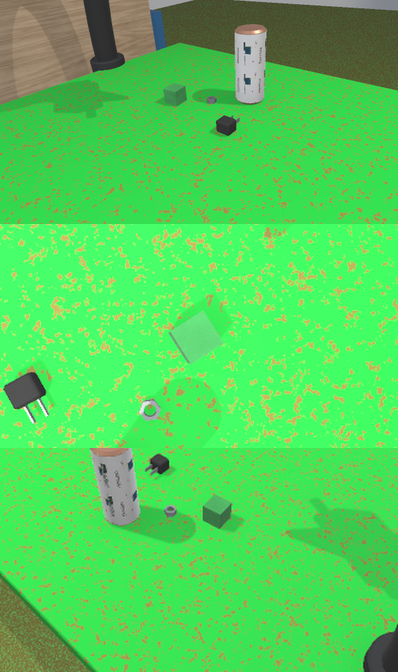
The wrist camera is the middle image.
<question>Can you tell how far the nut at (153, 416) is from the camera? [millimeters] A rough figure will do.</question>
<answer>330mm.</answer>
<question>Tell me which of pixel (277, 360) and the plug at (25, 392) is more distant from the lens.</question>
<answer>Pixel (277, 360).</answer>
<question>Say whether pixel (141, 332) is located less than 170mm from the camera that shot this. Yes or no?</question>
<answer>No.</answer>
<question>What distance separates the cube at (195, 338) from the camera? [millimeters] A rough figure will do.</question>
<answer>314mm.</answer>
